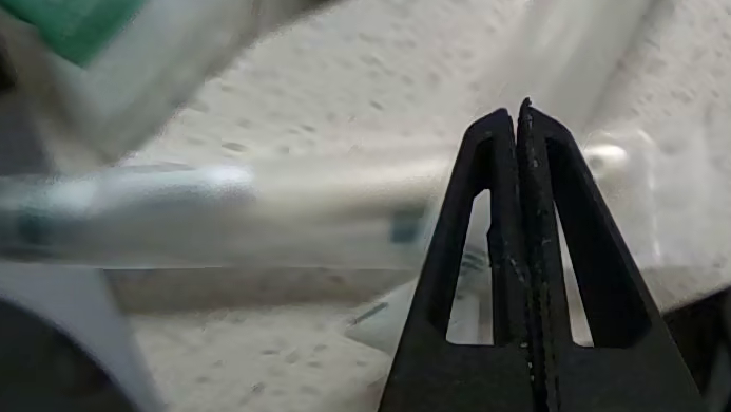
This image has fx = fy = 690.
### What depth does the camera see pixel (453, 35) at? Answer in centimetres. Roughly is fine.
20 cm

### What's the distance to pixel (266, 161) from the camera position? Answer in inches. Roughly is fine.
8 in

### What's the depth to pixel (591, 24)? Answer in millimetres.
182 mm

